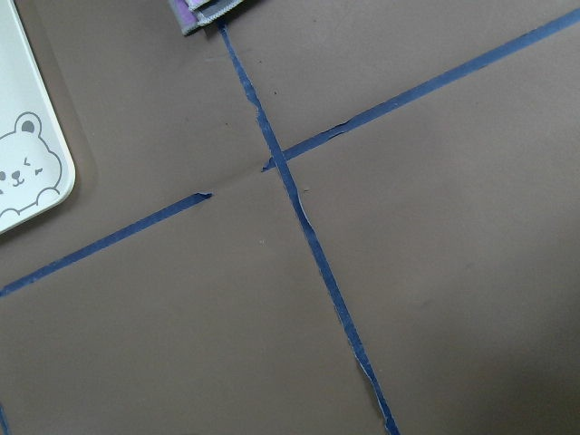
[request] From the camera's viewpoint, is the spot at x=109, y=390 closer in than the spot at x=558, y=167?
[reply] No.
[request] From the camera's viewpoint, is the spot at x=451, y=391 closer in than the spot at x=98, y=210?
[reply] Yes.
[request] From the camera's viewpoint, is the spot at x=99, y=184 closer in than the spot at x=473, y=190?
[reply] No.
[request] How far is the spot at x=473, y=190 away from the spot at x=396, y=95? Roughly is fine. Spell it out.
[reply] One hundred five millimetres.
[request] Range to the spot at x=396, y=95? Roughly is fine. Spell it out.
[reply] Three hundred sixty-eight millimetres.
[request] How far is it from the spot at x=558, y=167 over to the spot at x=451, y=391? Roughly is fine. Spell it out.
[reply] Two hundred six millimetres.
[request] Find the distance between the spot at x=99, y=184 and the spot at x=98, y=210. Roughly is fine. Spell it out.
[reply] Twenty-seven millimetres.
